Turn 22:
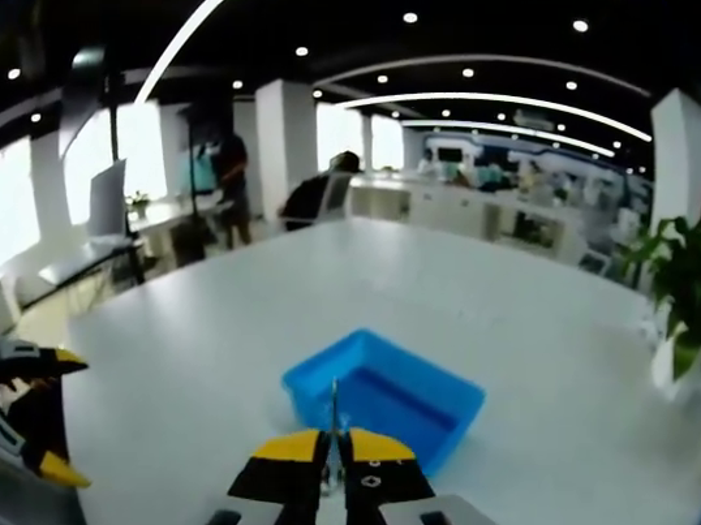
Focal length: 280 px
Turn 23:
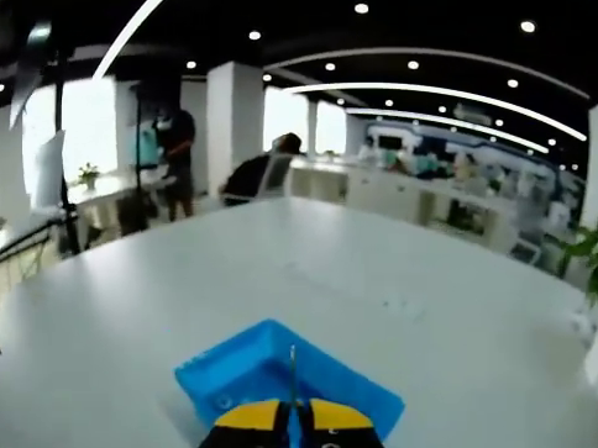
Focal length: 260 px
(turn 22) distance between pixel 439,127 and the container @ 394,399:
5.78 meters
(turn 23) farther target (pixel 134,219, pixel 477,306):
pixel 134,219
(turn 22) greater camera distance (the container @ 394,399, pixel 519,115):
pixel 519,115
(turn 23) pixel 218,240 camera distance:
0.63 meters
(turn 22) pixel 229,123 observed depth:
1.49 meters
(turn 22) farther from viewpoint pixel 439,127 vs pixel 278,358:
pixel 439,127
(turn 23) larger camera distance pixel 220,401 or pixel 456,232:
pixel 456,232
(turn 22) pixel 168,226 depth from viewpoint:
1.71 meters
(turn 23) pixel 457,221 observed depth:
3.79 meters
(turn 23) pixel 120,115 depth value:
3.29 meters
